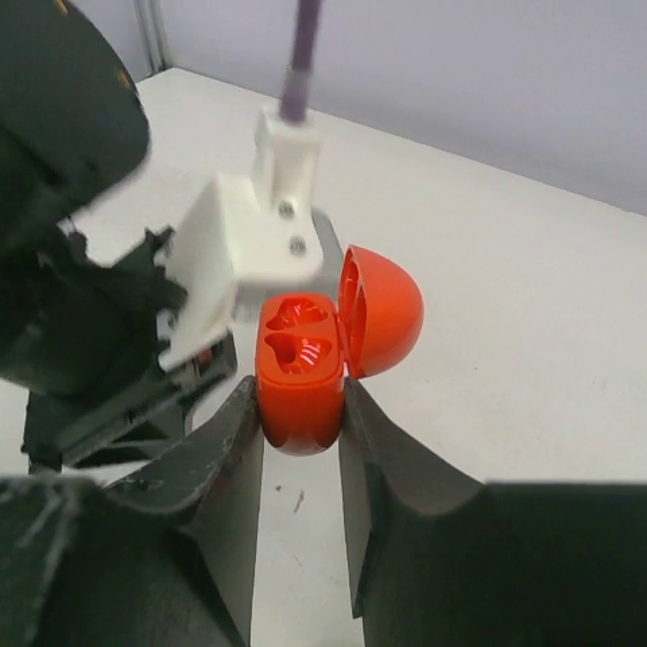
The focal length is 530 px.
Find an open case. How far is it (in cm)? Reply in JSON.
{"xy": [303, 367], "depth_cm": 11.9}
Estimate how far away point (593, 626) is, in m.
0.03
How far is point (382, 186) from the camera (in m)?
0.59
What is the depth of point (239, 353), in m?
0.42
